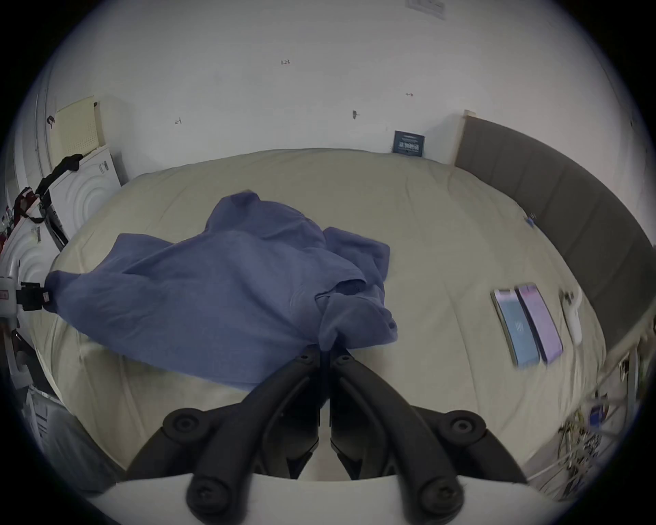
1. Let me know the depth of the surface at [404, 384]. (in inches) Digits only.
7
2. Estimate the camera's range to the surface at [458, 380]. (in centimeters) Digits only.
16
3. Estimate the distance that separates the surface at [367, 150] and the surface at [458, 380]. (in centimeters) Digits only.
102
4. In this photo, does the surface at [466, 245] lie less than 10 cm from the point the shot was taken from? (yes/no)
no
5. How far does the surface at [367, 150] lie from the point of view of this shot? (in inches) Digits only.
35
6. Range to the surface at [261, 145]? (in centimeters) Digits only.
84
